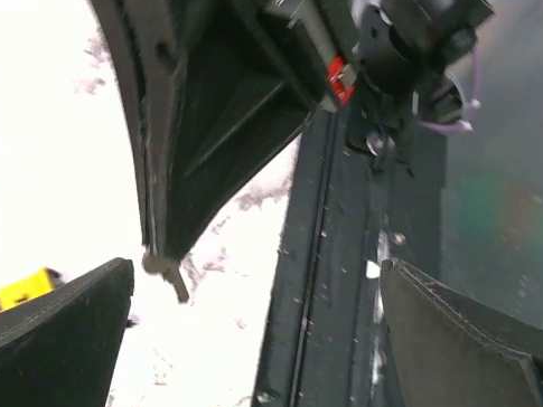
farther from camera (the spot at pixel (211, 144) vs the spot at pixel (513, 139)): the spot at pixel (513, 139)
spatial distance the spot at pixel (255, 17) to the spot at pixel (128, 21): 0.036 meters
lens-to-spot at pixel (255, 17) distance: 0.125 meters
the spot at pixel (352, 372) camera distance: 0.357 meters
camera-to-spot at pixel (128, 21) distance: 0.125 meters
the spot at pixel (493, 29) z-depth: 0.575 meters
viewer distance to the spot at pixel (394, 102): 0.467 meters
